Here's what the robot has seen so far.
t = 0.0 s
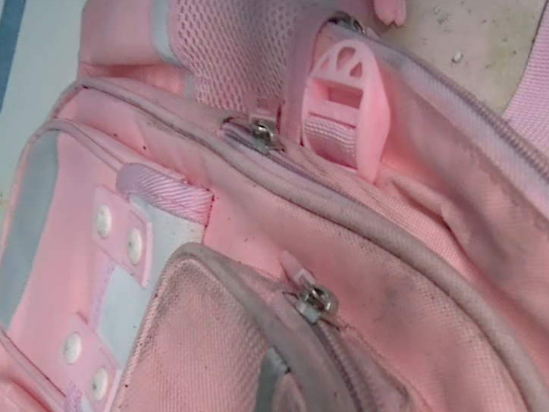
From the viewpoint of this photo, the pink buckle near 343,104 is 161 mm away.
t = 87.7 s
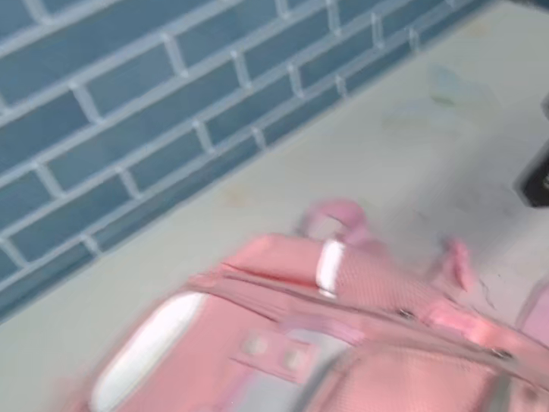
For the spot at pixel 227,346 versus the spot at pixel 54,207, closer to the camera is the spot at pixel 227,346.
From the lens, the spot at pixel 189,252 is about 510 mm away.
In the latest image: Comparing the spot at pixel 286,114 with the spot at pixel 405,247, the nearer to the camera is the spot at pixel 405,247.
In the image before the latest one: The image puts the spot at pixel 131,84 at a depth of 246 mm.
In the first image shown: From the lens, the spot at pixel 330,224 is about 143 mm away.
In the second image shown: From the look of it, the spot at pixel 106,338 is 456 mm from the camera.
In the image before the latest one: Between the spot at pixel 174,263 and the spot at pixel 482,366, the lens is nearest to the spot at pixel 482,366.
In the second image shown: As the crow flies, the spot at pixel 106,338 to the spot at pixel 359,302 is 249 mm.
